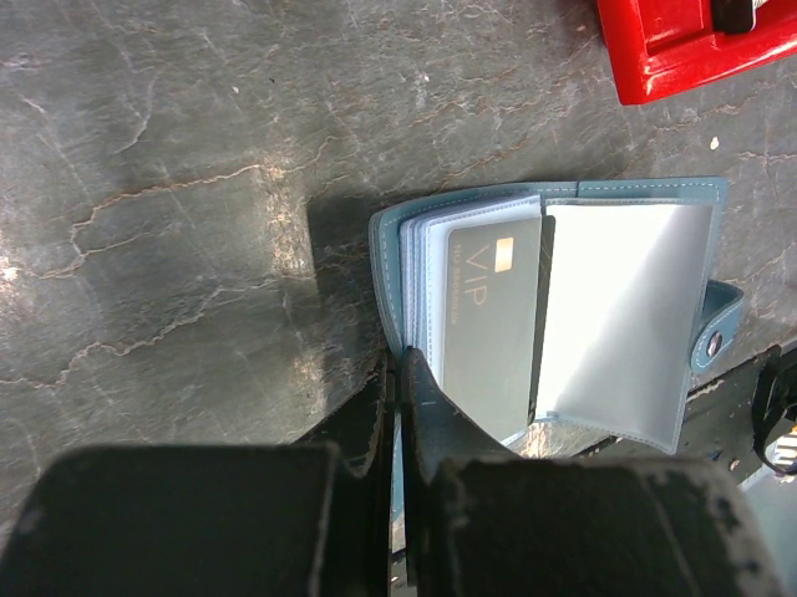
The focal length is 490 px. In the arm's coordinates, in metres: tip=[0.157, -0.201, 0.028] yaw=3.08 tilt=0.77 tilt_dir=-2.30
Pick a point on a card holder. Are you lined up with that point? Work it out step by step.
Card holder: pixel (651, 422)
Where the gripper would land if it went straight down: (367, 342)
Offset right in the image ≈ 0.101 m
Offset up in the image ≈ -0.039 m
Image right, in the arm's axes = (cos(yaw), sin(yaw)) = (cos(3.08), sin(3.08)) = (-0.998, 0.062)
Image up, in the arm's axes = (-sin(yaw), cos(yaw)) = (-0.062, -0.998)
Move = offset right * image right + offset up * image up = 0.101 * (-0.998, 0.062) + (-0.039) * (-0.062, -0.998) = (-0.098, 0.045) m
Target = tip + move = (0.157, -0.201) + (-0.098, 0.045) = (0.059, -0.156) m
Distance to move = sqrt((-0.098)^2 + 0.045^2) = 0.108 m
Lined up (within 0.02 m)? 0.108 >= 0.02, so no
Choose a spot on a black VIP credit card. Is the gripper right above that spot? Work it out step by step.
Black VIP credit card: pixel (493, 258)
Where the gripper would land if it went straight down: (367, 342)
Offset right in the image ≈ 0.034 m
Offset up in the image ≈ 0.029 m
Image right, in the arm's axes = (cos(yaw), sin(yaw)) = (cos(3.08), sin(3.08)) = (-0.998, 0.062)
Image up, in the arm's axes = (-sin(yaw), cos(yaw)) = (-0.062, -0.998)
Move = offset right * image right + offset up * image up = 0.034 * (-0.998, 0.062) + 0.029 * (-0.062, -0.998) = (-0.036, -0.027) m
Target = tip + move = (0.157, -0.201) + (-0.036, -0.027) = (0.121, -0.228) m
Distance to move = sqrt((-0.036)^2 + (-0.027)^2) = 0.045 m
Lined up (within 0.02 m)? 0.045 >= 0.02, so no
